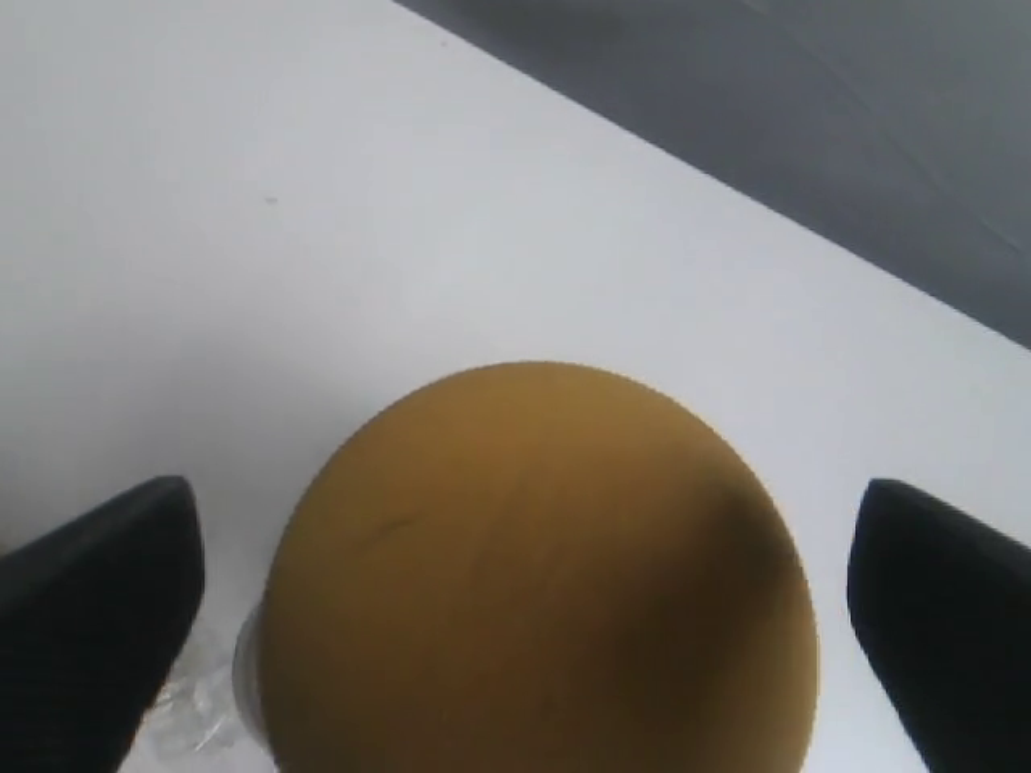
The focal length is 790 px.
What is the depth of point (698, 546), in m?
0.137
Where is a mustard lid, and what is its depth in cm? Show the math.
Position in the image: (542, 580)
Edge pixels: (273, 567), (801, 567)
Size in the image = 801 - 273 = 528 px
Physical size: about 9.1 cm
Depth = focal length * physical size / size in the image = 790 * 9.1 / 528 = 13.6 cm
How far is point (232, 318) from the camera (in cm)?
31.7
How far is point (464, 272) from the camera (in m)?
0.330
